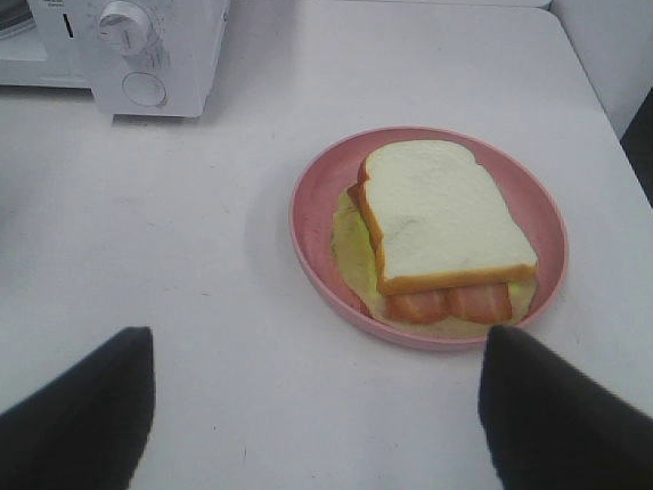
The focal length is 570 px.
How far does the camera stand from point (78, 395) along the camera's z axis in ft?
0.29

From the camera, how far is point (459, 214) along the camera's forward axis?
40.5 cm

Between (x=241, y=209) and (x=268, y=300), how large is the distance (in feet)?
0.30

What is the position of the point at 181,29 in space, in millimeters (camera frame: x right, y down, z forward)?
(-113, -169, 438)

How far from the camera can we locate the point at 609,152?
529 mm

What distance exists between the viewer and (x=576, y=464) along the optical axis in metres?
0.09

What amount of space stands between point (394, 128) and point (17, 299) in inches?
12.70

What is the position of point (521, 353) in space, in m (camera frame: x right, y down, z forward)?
(0.035, 0.020, 0.105)

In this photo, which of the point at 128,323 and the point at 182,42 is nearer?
the point at 128,323

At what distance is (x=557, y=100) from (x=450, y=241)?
0.903 ft

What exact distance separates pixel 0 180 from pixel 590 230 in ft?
1.60

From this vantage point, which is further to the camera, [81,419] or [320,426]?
[320,426]

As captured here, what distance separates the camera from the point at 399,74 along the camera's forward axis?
589 millimetres

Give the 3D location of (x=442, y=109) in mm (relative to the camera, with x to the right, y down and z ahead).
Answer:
(114, -133, 556)

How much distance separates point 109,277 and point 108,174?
10.8 centimetres

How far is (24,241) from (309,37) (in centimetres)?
36.3

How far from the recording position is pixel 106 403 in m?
0.09

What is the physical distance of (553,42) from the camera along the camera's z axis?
0.64 meters

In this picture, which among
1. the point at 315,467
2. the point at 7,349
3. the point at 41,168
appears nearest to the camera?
the point at 315,467

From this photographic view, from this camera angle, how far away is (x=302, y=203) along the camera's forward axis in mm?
445

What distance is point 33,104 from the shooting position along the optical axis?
53.3cm

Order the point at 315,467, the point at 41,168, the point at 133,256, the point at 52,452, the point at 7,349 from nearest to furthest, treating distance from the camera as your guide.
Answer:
the point at 52,452 → the point at 315,467 → the point at 7,349 → the point at 133,256 → the point at 41,168

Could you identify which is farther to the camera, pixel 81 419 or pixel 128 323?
pixel 128 323
